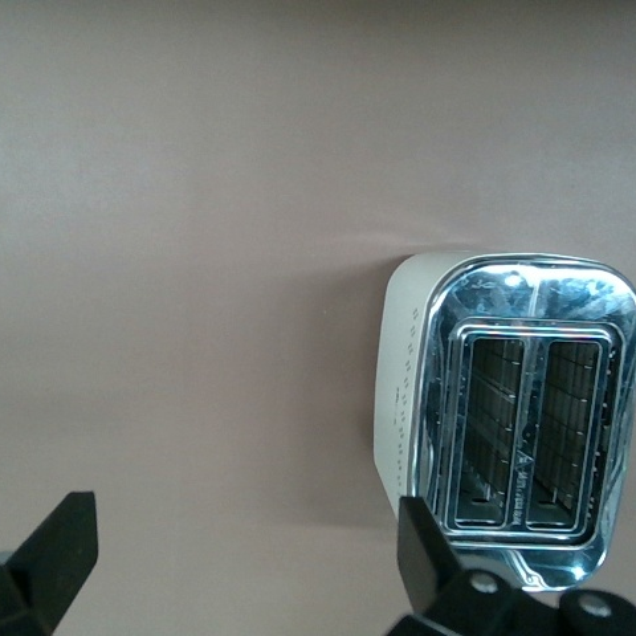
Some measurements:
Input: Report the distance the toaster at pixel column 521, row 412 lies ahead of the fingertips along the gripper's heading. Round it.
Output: 19 cm
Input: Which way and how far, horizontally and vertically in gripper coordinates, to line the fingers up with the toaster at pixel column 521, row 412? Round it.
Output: 18 cm right, 3 cm down
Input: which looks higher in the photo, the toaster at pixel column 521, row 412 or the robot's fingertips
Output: the toaster at pixel column 521, row 412
